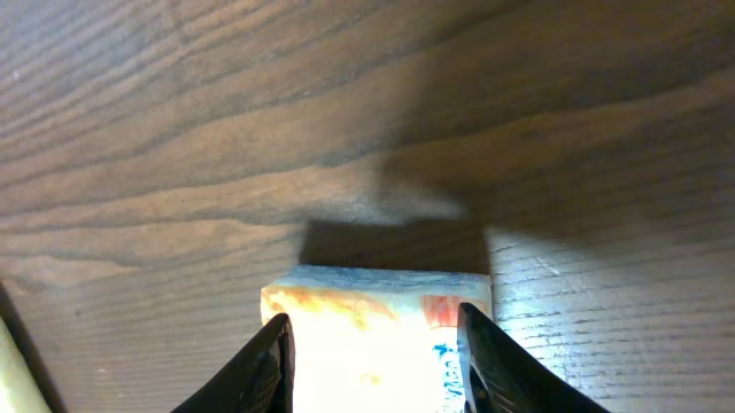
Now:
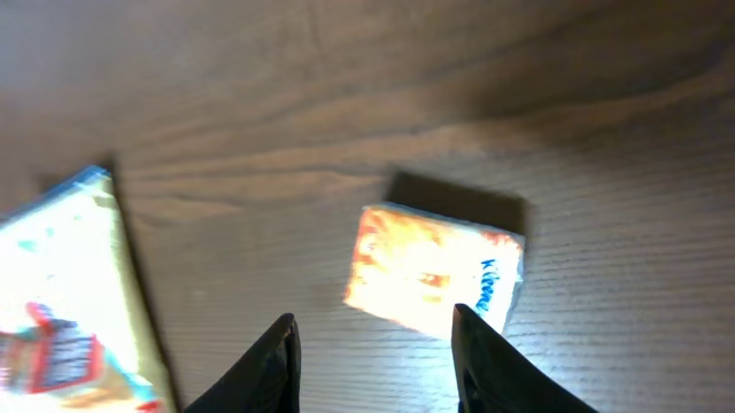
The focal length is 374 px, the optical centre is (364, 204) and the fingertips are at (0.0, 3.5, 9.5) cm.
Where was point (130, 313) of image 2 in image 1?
[18, 409]
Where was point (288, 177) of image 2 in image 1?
[179, 227]
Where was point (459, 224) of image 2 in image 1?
[391, 291]
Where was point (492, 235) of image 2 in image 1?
[437, 303]
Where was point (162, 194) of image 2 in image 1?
[32, 251]
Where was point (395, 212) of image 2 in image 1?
[299, 291]
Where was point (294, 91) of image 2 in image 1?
[165, 108]
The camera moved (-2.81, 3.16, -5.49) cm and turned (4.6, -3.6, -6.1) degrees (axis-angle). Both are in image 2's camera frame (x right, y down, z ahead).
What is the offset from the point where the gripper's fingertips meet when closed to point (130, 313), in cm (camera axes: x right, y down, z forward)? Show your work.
Same point in image 1: (18, 409)
Lens distortion: small
Corrected for the turn = (18, 409) rotated by (-4.6, 3.6, 6.1) degrees = (25, 400)
Parallax in x = 25 − 130 = -105 px
Pixels from centre = 25 − 364 = -339 px
Depth = (focal length × move right − pixels from centre × move ahead) / parallax = (374 × (-2.81) − (-339) × (-5.49)) / (-105) = (-1050.94 − 1861.11) / (-105) = -2912.05 / (-105) = 27.7 cm
Right of the camera ≈ -17.5 cm
Down from the camera ≈ 8.2 cm
From the fingertips = (right, down, depth) − fingertips = (-17.5, 8.2, 27.7) − (0.0, 3.5, 9.5) = (-17.5, 4.7, 18.2) cm
Is that point where the fingertips would close? no
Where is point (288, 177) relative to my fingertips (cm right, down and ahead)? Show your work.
Same point in image 1: (179, 227)
Lens distortion: small
Corrected for the turn = (179, 227) rotated by (-4.6, 3.6, 6.1) degrees = (203, 238)
Parallax in x = 203 − 288 = -85 px
Pixels from centre = 203 − 364 = -161 px
Depth = (focal length × move right − pixels from centre × move ahead) / parallax = (374 × (-2.81) − (-161) × (-5.49)) / (-85) = (-1050.94 − 883.89) / (-85) = -1934.83 / (-85) = 22.8 cm
Right of the camera = (x − centre x) × depth / focal length = (288 − 364) × 22.8 / 374 = -4.6 cm
Down from the camera = (y − centre y) × depth / focal length = (177 − 204) × 22.8 / 374 = -1.6 cm
From the fingertips = (right, down, depth) − fingertips = (-4.6, -1.6, 22.8) − (0.0, 3.5, 9.5) = (-4.6, -5.1, 13.3) cm
Is that point where the fingertips would close? no
